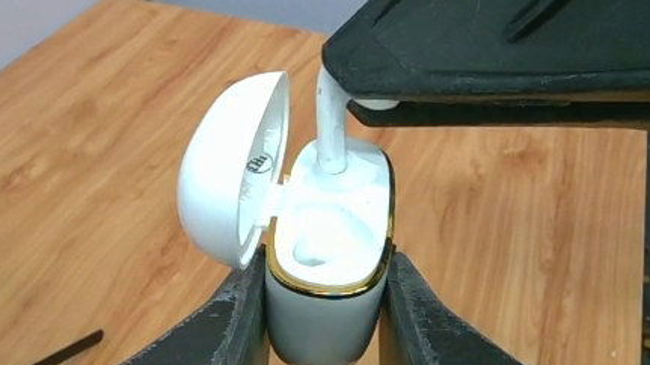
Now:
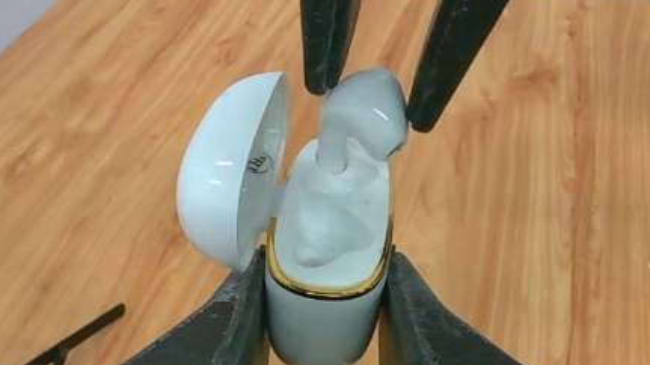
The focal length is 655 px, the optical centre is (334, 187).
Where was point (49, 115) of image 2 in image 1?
[50, 131]
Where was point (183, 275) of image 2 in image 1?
[164, 308]
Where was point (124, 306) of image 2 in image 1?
[102, 333]
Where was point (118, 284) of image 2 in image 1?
[99, 309]
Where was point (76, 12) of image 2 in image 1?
[89, 33]
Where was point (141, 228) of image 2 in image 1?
[128, 256]
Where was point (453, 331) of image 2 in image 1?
on the gripper
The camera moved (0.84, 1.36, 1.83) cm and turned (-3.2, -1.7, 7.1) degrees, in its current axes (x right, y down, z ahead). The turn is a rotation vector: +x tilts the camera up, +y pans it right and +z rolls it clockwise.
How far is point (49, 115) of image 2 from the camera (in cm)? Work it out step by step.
Match in image 1: (50, 131)
Lens distortion: small
With the camera's turn undone = (50, 131) rotated by (3.2, 1.7, -7.1) degrees = (65, 129)
Shift in x = 65 − 49 = 16 px
Pixels from centre = 65 − 334 = -269 px
Depth = (focal length × move right − pixels from centre × move ahead) ÷ shift = (655 × 0.84 − (-269) × 1.83) ÷ 16 = (550.2 − (-492.27)) ÷ 16 = 1042.47 ÷ 16 = 65.2 cm
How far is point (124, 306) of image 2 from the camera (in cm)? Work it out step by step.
Match in image 1: (102, 333)
Lens distortion: small
With the camera's turn undone = (102, 333) rotated by (3.2, 1.7, -7.1) degrees = (143, 320)
Shift in x = 143 − 124 = 19 px
Pixels from centre = 143 − 334 = -191 px
Depth = (focal length × move right − pixels from centre × move ahead) ÷ shift = (655 × 0.84 − (-191) × 1.83) ÷ 19 = (550.2 − (-349.53)) ÷ 19 = 899.73 ÷ 19 = 47.4 cm
